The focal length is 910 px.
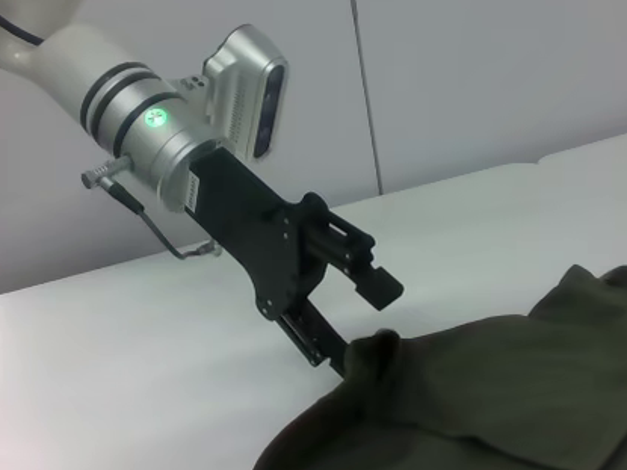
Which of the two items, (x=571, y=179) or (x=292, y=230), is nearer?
(x=292, y=230)

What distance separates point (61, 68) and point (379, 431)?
0.956 feet

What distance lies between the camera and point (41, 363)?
701 mm

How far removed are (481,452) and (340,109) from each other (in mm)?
505

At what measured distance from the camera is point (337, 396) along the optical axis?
55.0 centimetres

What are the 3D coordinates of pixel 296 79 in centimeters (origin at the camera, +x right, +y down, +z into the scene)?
(-1.6, -15.5, 90.4)

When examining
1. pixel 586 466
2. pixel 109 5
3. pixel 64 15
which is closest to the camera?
pixel 586 466

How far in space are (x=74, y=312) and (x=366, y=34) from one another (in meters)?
0.39

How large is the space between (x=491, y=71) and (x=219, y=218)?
0.52 meters

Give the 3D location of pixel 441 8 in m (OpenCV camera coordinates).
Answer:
(0.129, -0.227, 0.916)

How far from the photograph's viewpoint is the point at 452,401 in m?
0.54

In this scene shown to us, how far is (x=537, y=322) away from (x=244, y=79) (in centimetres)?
24.7

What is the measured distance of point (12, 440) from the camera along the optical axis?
0.60 meters

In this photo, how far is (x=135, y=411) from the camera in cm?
60.5

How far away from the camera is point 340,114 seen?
3.046 feet

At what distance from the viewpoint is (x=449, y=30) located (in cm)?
92.6

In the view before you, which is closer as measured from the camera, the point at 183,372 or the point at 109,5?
the point at 183,372

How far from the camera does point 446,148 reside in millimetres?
972

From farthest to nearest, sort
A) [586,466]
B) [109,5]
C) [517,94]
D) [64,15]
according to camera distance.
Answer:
[517,94] → [109,5] → [64,15] → [586,466]

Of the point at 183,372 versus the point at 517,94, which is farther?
the point at 517,94

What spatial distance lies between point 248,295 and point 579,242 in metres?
0.27

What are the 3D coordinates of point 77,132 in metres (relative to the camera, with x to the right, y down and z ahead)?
(-0.226, -0.099, 0.875)

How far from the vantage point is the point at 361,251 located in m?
0.48
